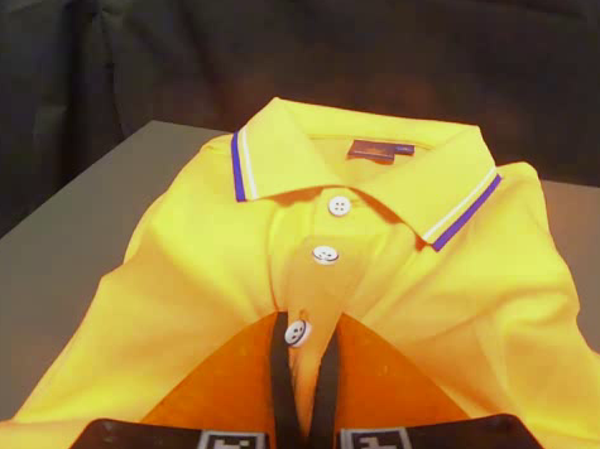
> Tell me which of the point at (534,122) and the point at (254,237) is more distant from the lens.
The point at (534,122).
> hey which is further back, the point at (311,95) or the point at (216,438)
The point at (311,95).
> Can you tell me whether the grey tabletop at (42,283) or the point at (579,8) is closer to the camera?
The grey tabletop at (42,283).
